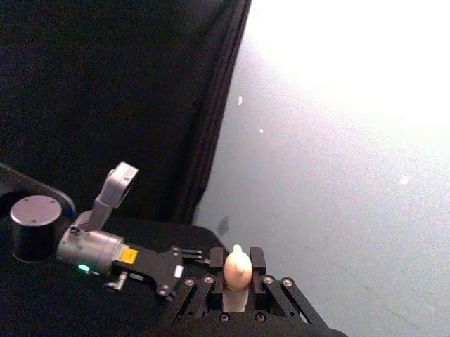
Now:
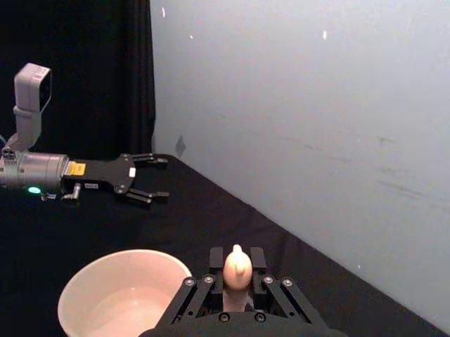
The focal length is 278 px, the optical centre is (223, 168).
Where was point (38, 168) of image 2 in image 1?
[95, 248]
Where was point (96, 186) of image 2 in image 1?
[141, 278]
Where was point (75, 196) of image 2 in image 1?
[118, 287]
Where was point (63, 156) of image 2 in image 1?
[121, 240]
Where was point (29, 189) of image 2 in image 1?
[80, 266]
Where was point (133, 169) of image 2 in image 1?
[180, 267]
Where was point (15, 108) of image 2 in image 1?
[97, 199]
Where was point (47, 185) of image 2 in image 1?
[96, 267]
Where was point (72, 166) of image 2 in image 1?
[125, 251]
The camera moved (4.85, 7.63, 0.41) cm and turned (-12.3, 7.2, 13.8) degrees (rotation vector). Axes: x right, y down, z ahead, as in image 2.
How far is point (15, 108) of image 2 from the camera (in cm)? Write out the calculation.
In image 1: (97, 199)
Lens distortion: small
Without the rotation = (97, 199) rotated by (12.3, -7.2, -13.8) degrees = (59, 175)
Disparity in y = 175 - 108 = 67 px
Pixels from centre = 175 - 168 = 7 px
Depth = (focal length * move down - pixels from centre * move ahead) / disparity = (278 * 7.63 - 7 * 0.41) / 67 = (2121.14 - 2.87) / 67 = 2118.27 / 67 = 31.6 cm
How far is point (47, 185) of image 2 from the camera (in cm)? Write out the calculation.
In image 1: (96, 267)
Lens distortion: small
Without the rotation = (96, 267) rotated by (12.3, -7.2, -13.8) degrees = (82, 239)
Disparity in y = 239 - 185 = 54 px
Pixels from centre = 239 - 168 = 71 px
Depth = (focal length * move down - pixels from centre * move ahead) / disparity = (278 * 7.63 - 71 * 0.41) / 54 = (2121.14 - 29.11) / 54 = 2092.03 / 54 = 38.7 cm
